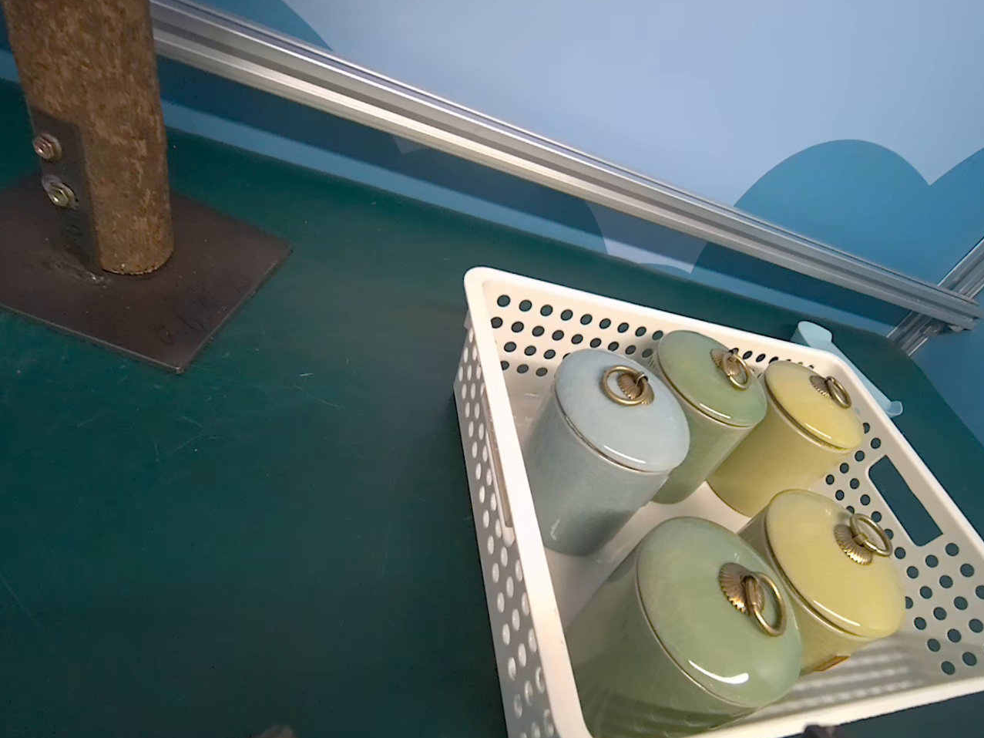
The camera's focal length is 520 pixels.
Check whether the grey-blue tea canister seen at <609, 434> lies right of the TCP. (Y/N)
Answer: Y.
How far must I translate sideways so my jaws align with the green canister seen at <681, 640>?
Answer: 4.7 centimetres to the right.
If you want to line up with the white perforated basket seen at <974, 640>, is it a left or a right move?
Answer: Right.
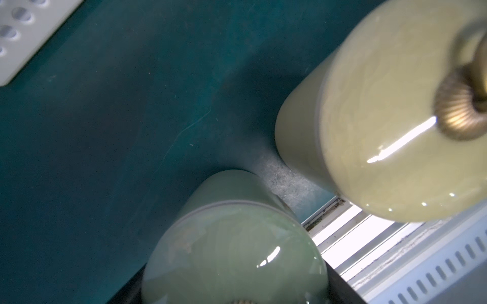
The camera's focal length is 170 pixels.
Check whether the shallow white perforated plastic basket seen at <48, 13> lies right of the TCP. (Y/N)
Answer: N.
